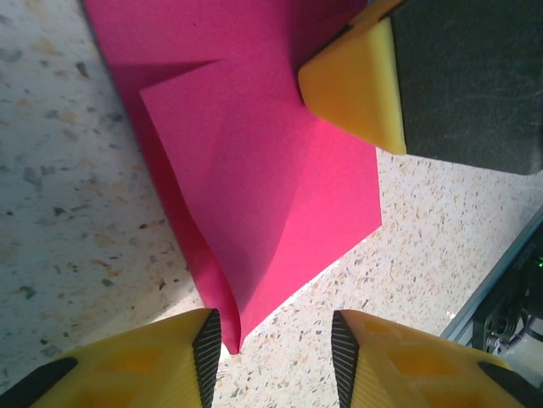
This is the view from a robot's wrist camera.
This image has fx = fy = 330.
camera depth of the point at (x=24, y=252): 7.5 centimeters
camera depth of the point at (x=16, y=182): 7.1 centimeters
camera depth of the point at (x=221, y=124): 9.6 centimeters
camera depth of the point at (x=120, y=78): 7.8 centimeters
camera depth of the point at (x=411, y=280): 19.9 centimeters
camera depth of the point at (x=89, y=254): 8.3 centimeters
